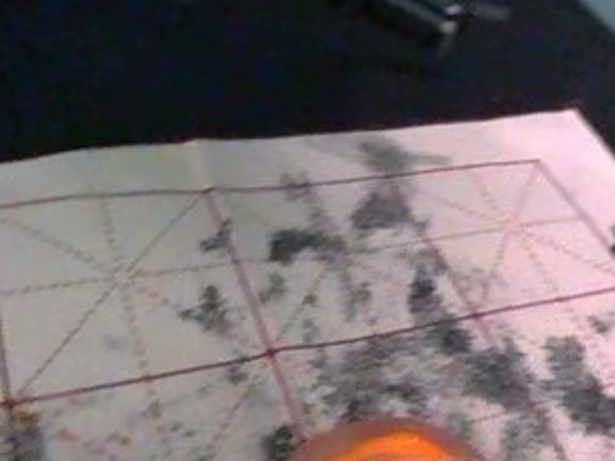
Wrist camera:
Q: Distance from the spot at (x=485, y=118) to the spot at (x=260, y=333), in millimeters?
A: It comes to 226 mm.
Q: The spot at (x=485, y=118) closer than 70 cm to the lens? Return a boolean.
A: true
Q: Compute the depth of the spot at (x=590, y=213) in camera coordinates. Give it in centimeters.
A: The spot at (x=590, y=213) sits about 44.5 cm away.
